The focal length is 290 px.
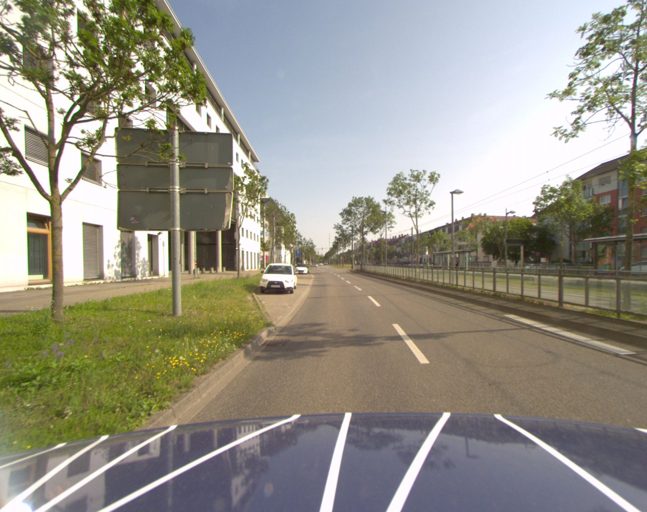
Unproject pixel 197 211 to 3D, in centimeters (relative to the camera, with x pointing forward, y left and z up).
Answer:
(776, 314, 110)

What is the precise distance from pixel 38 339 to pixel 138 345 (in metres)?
1.53

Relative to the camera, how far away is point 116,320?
723 cm

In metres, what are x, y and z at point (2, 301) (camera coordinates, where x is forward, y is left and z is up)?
(10.73, 10.66, -1.54)

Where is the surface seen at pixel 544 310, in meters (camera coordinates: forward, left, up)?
(7.16, -5.87, -1.44)

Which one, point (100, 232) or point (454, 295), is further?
point (100, 232)

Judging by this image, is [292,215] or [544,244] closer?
[292,215]

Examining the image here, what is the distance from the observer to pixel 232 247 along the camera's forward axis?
149ft

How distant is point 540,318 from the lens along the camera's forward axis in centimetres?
669

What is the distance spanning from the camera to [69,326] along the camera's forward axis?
6.19 metres

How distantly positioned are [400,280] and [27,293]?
63.8ft

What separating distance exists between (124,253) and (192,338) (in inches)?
673

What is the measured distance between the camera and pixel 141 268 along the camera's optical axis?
66.1 feet

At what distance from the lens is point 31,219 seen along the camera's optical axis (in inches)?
540

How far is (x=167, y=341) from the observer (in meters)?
5.55

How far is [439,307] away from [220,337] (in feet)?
23.7

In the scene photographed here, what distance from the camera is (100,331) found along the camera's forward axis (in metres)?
6.10

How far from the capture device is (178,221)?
7743 millimetres

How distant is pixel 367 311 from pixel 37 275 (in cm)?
1455

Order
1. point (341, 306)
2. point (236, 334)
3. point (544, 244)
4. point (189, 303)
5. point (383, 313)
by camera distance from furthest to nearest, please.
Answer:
point (544, 244) > point (341, 306) > point (189, 303) > point (383, 313) > point (236, 334)

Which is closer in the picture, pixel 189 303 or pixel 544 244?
pixel 189 303

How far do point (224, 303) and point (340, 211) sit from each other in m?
34.1

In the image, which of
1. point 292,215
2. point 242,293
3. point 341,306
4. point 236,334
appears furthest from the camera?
point 292,215
